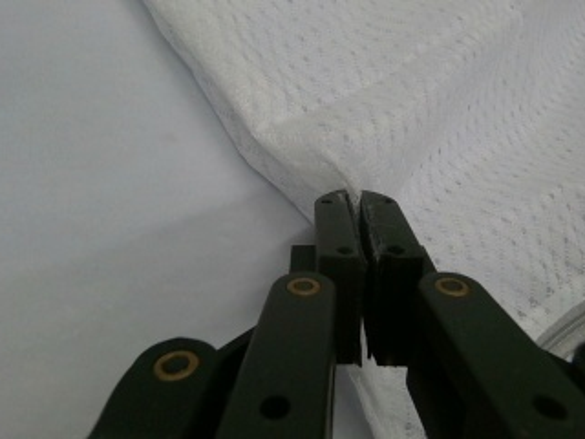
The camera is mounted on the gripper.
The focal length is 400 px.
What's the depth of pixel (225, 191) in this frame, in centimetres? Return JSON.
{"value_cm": 11.3}
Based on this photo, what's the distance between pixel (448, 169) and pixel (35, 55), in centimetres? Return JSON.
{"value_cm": 13.7}
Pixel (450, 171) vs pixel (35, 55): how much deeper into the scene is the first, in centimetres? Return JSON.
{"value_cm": 4.8}
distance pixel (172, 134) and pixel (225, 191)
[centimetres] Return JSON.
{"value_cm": 2.1}
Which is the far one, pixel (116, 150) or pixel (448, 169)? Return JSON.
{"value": "pixel (448, 169)"}
